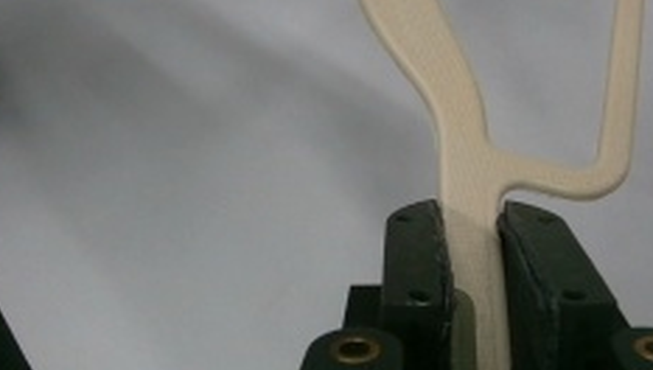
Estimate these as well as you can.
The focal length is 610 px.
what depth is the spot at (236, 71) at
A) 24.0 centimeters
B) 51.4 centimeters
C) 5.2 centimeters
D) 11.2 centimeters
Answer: A
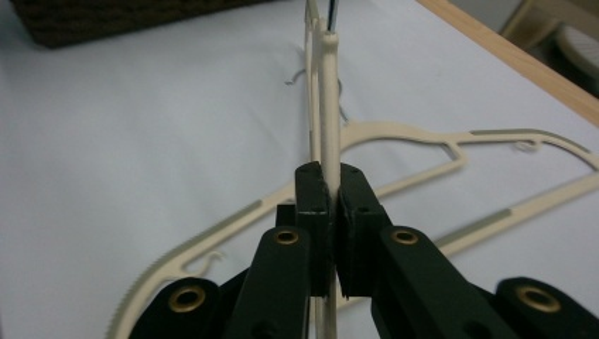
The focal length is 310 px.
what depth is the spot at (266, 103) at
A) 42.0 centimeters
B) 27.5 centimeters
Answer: B
